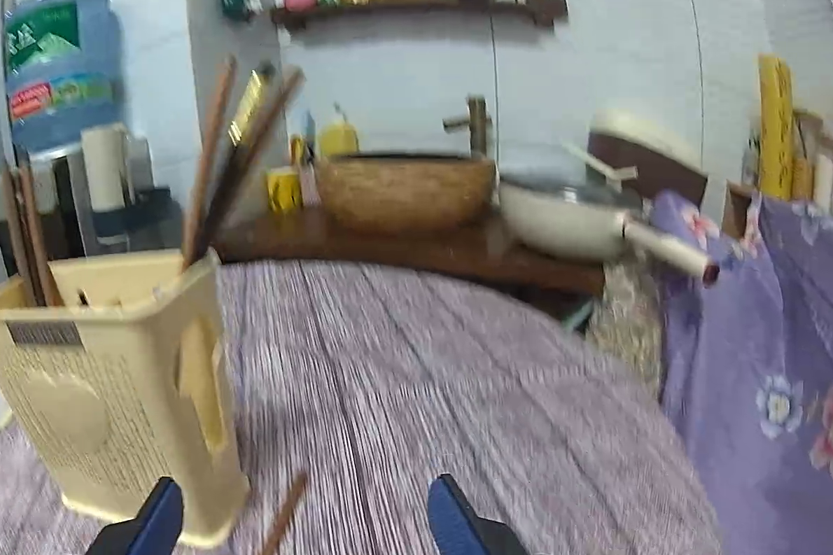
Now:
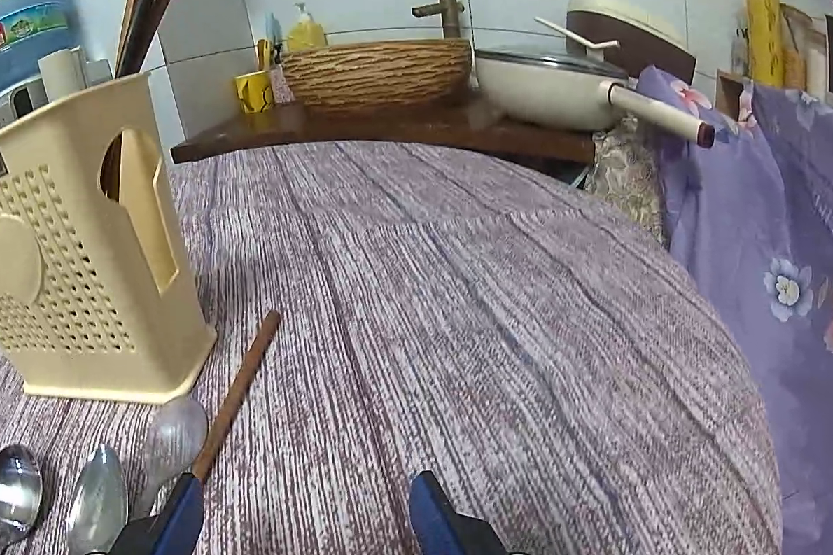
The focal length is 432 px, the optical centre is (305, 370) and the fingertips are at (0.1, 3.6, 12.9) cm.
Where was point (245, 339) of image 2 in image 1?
[276, 494]
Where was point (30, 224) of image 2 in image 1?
[101, 395]
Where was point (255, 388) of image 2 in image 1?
[285, 545]
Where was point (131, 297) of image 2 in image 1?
[187, 468]
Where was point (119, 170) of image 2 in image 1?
[183, 353]
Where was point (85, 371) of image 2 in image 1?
[128, 505]
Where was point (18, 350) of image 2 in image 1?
[64, 472]
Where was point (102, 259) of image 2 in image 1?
[166, 437]
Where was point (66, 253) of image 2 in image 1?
[132, 425]
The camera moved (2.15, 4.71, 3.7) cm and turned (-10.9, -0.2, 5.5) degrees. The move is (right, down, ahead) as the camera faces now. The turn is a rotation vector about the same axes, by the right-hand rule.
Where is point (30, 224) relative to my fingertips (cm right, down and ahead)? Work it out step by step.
Match in image 1: (101, 395)
Lens distortion: too large to triangulate
Depth by eye ~ 14.6 cm
Right of the camera ~ -11.5 cm
Down from the camera ~ -6.1 cm
Offset = (right, down, depth) - fingertips = (-11.5, -6.1, 14.6) - (0.1, 3.6, 12.9) = (-11.6, -9.7, 1.7) cm
Between the fingers? no
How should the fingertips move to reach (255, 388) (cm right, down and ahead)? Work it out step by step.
Match in image 1: (285, 545)
Lens distortion: too large to triangulate
Depth by eye ~ 21.4 cm
Right of the camera = (x - centre x) * depth / focal length = (255 - 305) * 21.4 / 432 = -2.5 cm
Down from the camera = (y - centre y) * depth / focal length = (388 - 370) * 21.4 / 432 = 0.9 cm
Offset = (right, down, depth) - fingertips = (-2.5, 0.9, 21.4) - (0.1, 3.6, 12.9) = (-2.6, -2.7, 8.5) cm
Between the fingers? no
